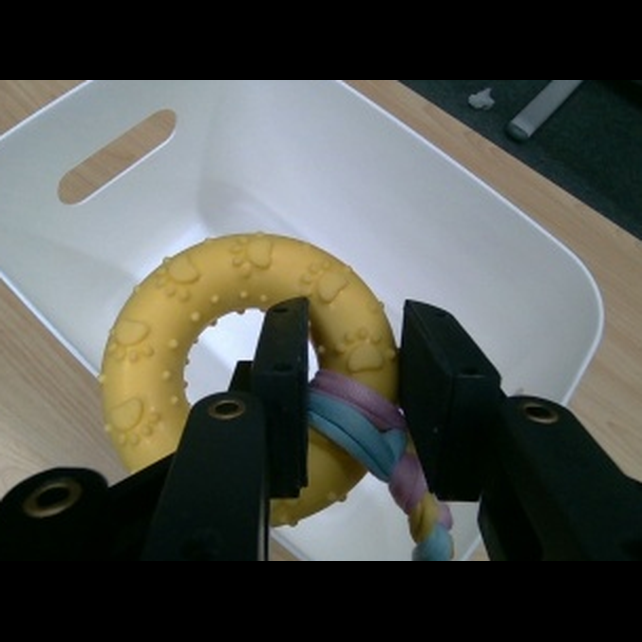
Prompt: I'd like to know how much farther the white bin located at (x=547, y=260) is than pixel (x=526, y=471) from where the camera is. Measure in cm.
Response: Looks like 16.0 centimeters.

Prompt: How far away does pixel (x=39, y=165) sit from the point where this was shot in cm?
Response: The depth is 22.1 centimeters.

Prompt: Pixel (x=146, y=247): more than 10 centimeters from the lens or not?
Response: Yes.

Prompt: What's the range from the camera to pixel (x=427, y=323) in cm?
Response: That's 9.3 centimeters.

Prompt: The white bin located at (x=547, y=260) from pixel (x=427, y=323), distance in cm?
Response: Close to 15.8 centimeters.

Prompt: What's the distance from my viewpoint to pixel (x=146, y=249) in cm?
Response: Pixel (x=146, y=249) sits about 33.0 centimeters away.

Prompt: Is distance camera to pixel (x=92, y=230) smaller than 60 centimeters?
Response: Yes.

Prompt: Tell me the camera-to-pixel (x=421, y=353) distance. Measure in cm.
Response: It's roughly 8.9 centimeters from the lens.

